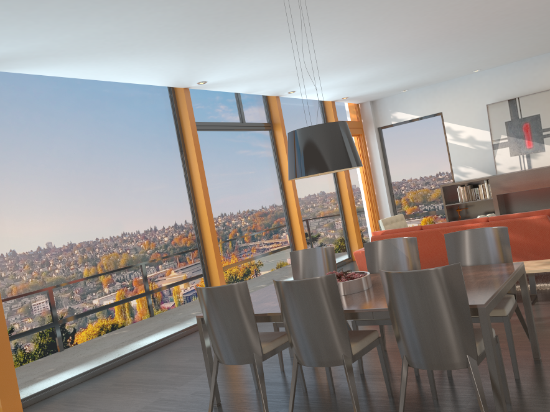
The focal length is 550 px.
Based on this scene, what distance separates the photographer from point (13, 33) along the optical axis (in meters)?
4.35

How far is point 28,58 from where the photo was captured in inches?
197

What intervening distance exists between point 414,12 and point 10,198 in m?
4.50

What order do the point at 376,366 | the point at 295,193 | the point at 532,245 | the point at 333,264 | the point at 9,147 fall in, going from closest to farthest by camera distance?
the point at 376,366 → the point at 333,264 → the point at 9,147 → the point at 532,245 → the point at 295,193

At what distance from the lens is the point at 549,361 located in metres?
3.91

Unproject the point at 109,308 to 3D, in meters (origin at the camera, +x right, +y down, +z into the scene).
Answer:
(-1.82, 1.13, 6.05)

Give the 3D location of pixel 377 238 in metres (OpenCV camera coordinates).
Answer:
(1.26, 0.40, 6.81)

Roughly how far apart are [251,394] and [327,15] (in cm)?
357

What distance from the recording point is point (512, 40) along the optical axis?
8179 millimetres

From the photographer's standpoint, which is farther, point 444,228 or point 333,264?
point 444,228

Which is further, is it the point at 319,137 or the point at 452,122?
the point at 452,122

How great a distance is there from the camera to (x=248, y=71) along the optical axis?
7.06 meters

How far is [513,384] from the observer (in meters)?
3.62

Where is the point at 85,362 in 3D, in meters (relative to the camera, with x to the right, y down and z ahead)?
(-1.97, 1.63, 5.72)

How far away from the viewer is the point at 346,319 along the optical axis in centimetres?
352

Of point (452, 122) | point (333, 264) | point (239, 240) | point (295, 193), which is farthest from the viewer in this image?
point (452, 122)

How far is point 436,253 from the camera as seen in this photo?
6.48m

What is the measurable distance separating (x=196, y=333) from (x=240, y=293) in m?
3.38

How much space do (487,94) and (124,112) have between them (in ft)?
23.2

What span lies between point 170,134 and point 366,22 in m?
2.89

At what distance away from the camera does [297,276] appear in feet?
16.9

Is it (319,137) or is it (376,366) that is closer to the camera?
(319,137)

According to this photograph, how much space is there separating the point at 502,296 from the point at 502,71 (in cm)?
812
